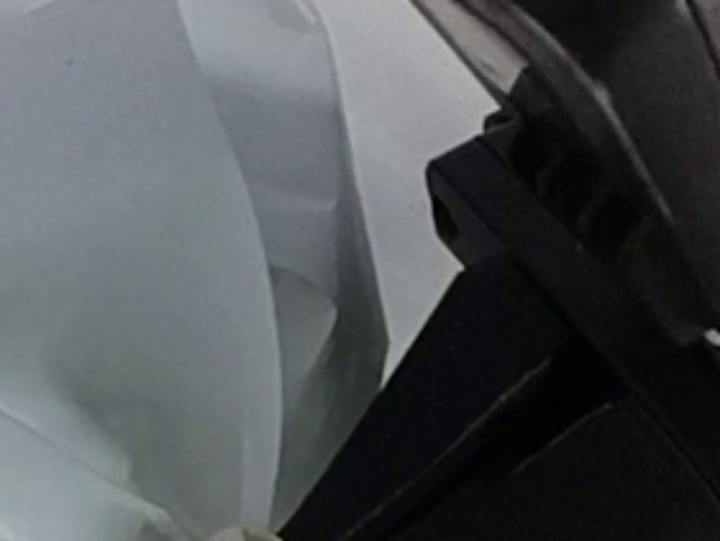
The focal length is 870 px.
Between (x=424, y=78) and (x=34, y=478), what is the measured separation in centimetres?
20.3

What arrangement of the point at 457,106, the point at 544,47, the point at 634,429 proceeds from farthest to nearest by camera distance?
the point at 457,106 → the point at 634,429 → the point at 544,47

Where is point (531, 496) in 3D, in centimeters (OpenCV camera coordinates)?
(2.1, 2.7, 10.3)

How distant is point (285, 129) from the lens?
0.137 meters

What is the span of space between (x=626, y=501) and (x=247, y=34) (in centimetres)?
8.9

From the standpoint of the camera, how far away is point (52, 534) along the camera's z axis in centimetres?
11.3

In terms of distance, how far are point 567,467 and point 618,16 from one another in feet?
0.239

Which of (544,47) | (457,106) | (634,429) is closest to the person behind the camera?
(544,47)

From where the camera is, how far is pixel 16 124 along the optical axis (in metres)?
0.105

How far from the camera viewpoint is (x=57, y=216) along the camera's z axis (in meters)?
0.112

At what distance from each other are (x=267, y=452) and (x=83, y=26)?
68mm

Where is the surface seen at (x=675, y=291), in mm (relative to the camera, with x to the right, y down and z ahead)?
(26, 1, 69)

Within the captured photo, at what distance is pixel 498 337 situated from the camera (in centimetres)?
11.6

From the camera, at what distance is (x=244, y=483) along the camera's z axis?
133 mm

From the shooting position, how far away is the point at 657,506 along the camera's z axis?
9.6 cm

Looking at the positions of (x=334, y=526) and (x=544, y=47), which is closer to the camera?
(x=544, y=47)

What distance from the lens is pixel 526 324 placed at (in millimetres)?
115

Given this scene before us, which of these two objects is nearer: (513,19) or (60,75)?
(513,19)

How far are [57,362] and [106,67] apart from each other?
4.8 cm

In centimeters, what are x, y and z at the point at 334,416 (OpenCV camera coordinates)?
(-0.4, 2.5, 15.2)

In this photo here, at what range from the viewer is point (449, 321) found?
0.120 metres

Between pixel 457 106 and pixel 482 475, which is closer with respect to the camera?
pixel 482 475
